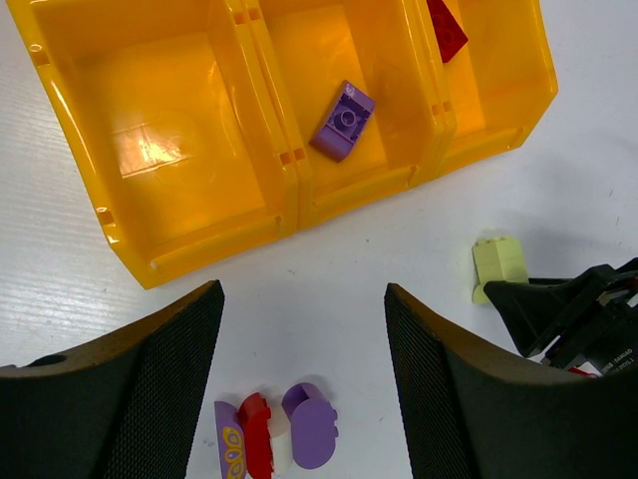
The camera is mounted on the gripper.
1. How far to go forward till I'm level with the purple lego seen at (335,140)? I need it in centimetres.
roughly 18.7 centimetres
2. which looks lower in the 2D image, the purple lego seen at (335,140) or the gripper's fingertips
the gripper's fingertips
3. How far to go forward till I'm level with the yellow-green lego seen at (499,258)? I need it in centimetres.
roughly 14.7 centimetres
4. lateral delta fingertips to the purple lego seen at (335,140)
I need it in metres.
right 0.018 metres
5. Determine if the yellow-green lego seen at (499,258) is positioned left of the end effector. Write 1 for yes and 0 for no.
0
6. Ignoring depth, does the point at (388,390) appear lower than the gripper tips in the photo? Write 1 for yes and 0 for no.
1
